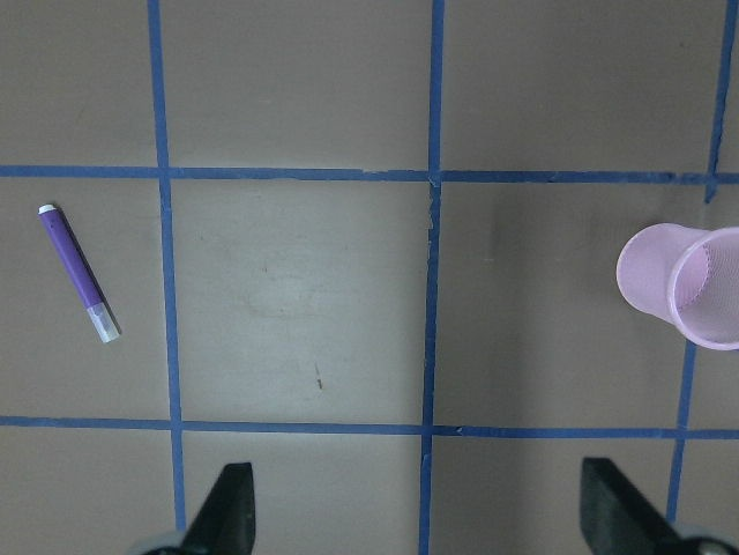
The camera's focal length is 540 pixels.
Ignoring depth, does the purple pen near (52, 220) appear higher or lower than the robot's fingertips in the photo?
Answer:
The purple pen near (52, 220) is higher in the photo.
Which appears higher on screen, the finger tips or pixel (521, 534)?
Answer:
The finger tips are higher in the photo.
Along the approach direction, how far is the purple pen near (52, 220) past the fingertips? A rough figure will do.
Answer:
32 centimeters along the approach axis.
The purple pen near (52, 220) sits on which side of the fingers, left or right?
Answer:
Looks like left.
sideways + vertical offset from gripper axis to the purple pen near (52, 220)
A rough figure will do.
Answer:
It's 30 centimeters left and 7 centimeters up in the gripper's frame.
